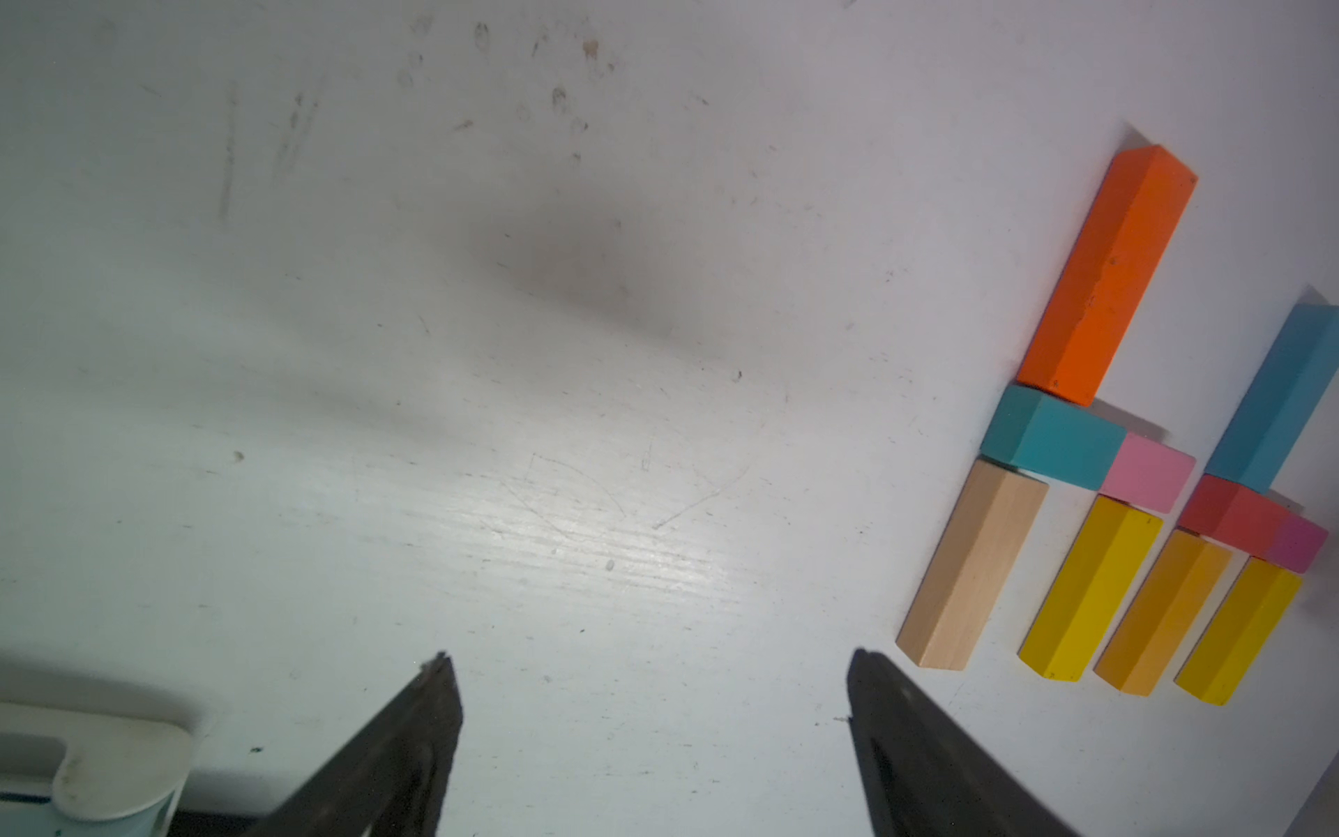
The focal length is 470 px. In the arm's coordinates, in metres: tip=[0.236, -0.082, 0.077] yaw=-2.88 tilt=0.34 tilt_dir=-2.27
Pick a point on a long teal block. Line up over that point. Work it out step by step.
Long teal block: at (1043, 437)
Going straight down, the gripper lands at: (607, 515)
Gap right in the picture ≈ 0.173 m
Gap up in the picture ≈ 0.014 m
Picture right, in the arm's axes = (cos(yaw), sin(yaw)) = (cos(-2.88), sin(-2.88)) = (-0.966, -0.259)
Picture up, in the arm's axes = (-sin(yaw), cos(yaw)) = (0.259, -0.966)
Move = gap right × picture right + gap up × picture up = 0.173 × (-0.966, -0.259) + 0.014 × (0.259, -0.966) = (-0.163, -0.058) m
Goal = tip + move = (0.236, -0.082) + (-0.163, -0.058) = (0.073, -0.140) m
Distance to move = √((-0.163)² + (-0.058)²) = 0.173 m
Lined up already (within 0.02 m)? 0.173 ≥ 0.02, so no
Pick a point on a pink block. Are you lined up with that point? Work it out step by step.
Pink block: at (1151, 469)
Going straight down, the gripper lands at: (607, 515)
Gap right in the picture ≈ 0.249 m
Gap up in the picture ≈ -0.009 m (measured in the arm's xy plane; from this camera angle, the point appears above the landing spot)
Picture right, in the arm's axes = (cos(yaw), sin(yaw)) = (cos(-2.88), sin(-2.88)) = (-0.966, -0.259)
Picture up, in the arm's axes = (-sin(yaw), cos(yaw)) = (0.259, -0.966)
Move = gap right × picture right + gap up × picture up = 0.249 × (-0.966, -0.259) + (-0.009) × (0.259, -0.966) = (-0.243, -0.056) m
Goal = tip + move = (0.236, -0.082) + (-0.243, -0.056) = (-0.007, -0.138) m
Distance to move = √((-0.243)² + (-0.056)²) = 0.249 m
Lined up (within 0.02 m)? 0.249 ≥ 0.02, so no
